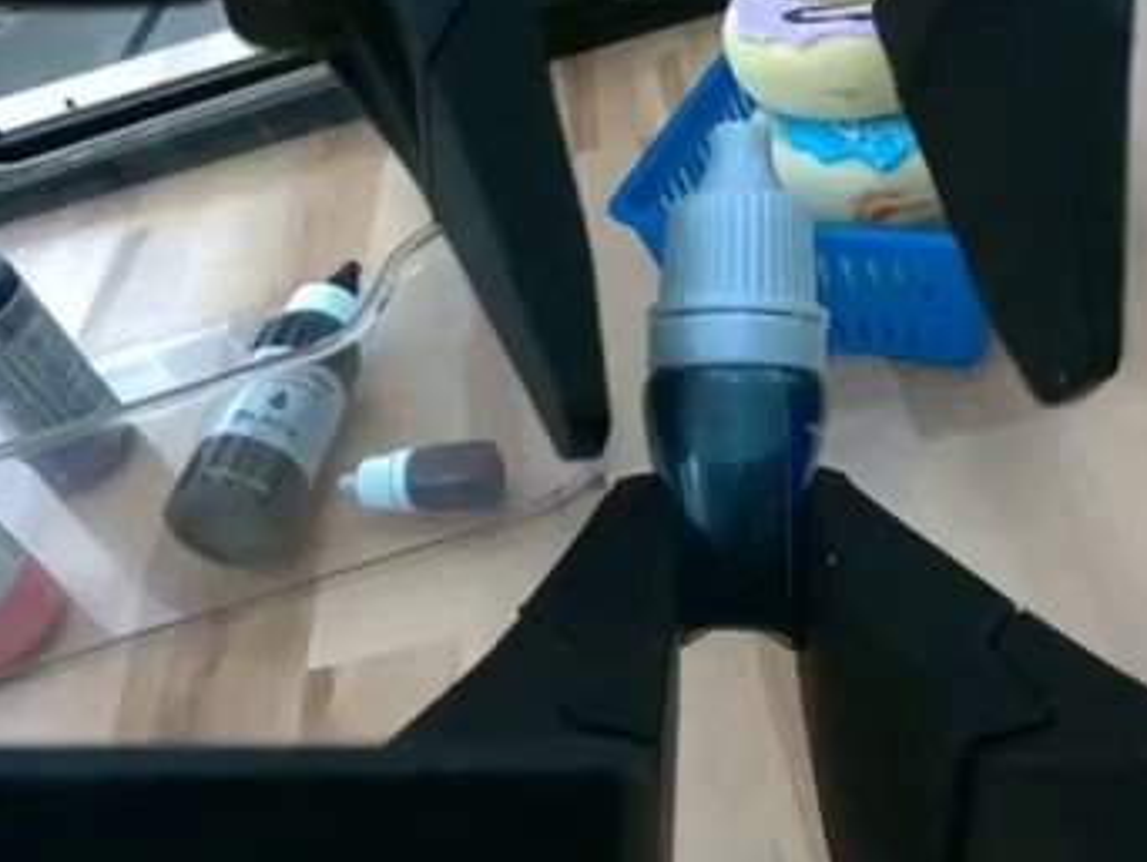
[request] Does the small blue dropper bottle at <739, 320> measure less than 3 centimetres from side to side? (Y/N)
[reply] Y
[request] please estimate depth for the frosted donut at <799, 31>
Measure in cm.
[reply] ~30 centimetres
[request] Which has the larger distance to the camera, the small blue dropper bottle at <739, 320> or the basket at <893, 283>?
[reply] the basket
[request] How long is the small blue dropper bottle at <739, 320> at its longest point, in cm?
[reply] ~5 centimetres
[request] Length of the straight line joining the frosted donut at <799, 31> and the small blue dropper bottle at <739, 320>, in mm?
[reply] ~222 millimetres
